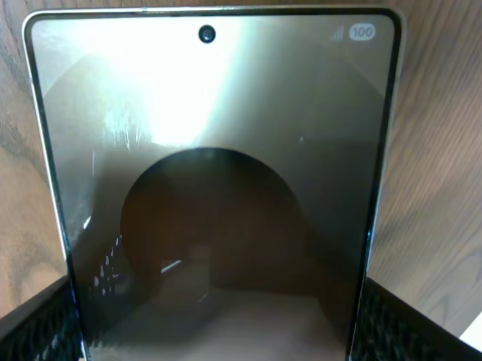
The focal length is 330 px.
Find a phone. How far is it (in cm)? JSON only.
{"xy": [215, 108], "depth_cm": 7.5}
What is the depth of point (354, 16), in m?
0.07
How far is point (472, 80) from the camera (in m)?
0.24
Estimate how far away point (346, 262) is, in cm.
8.8
